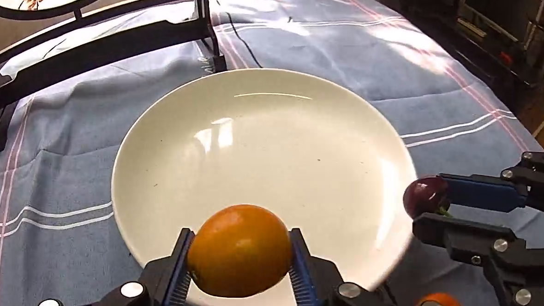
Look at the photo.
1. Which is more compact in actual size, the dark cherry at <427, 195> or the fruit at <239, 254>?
The dark cherry.
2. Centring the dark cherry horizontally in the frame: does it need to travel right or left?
Left.
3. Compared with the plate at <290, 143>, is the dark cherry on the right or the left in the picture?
Right.
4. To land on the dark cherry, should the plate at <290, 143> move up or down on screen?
Down.
